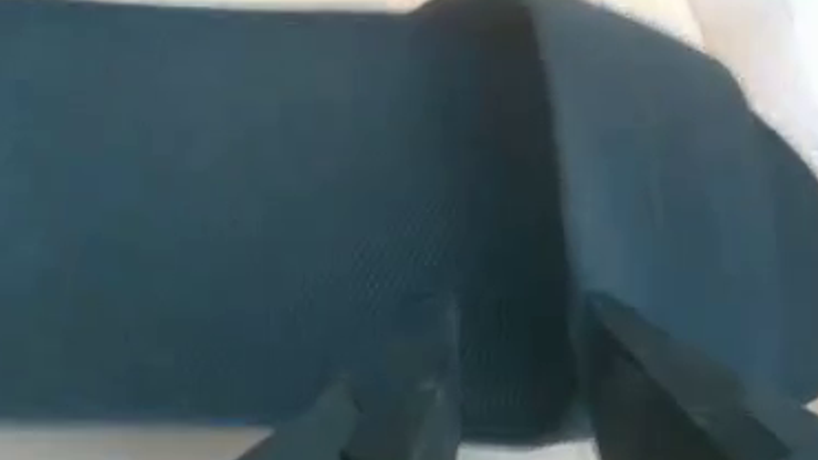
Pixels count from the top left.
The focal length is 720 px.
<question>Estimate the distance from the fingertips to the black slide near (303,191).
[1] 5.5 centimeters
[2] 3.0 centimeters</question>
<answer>1</answer>
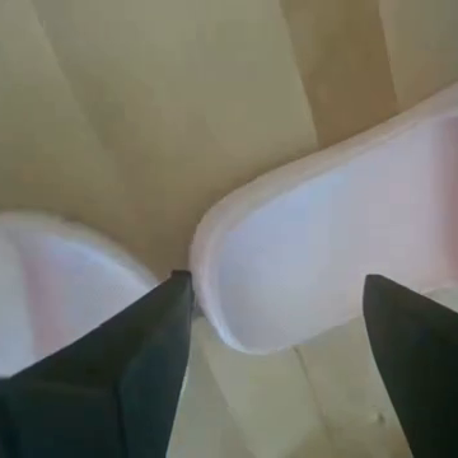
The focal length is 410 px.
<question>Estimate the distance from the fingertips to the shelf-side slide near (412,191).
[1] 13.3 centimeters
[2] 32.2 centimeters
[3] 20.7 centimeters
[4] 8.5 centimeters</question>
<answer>1</answer>
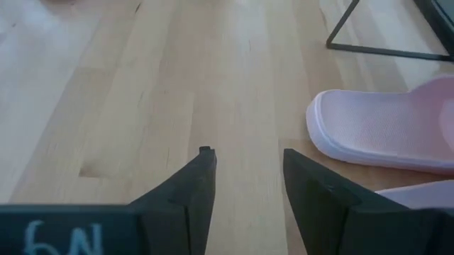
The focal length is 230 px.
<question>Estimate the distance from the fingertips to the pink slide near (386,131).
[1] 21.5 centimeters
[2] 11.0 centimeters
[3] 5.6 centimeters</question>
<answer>1</answer>
